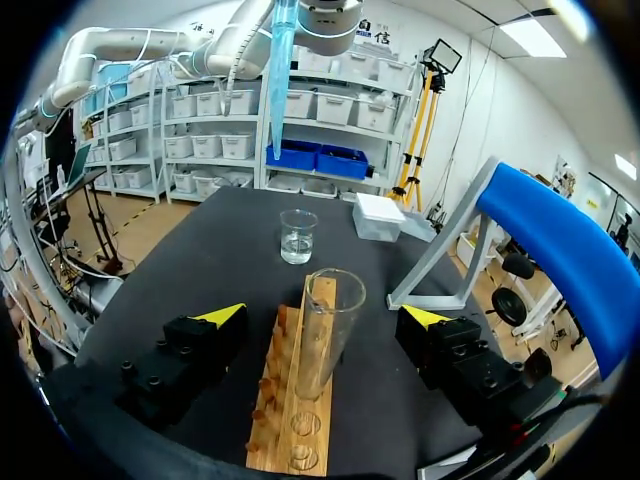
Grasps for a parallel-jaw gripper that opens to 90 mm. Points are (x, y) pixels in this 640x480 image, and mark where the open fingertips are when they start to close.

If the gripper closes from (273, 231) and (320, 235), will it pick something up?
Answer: Yes

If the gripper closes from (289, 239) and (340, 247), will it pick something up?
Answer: No

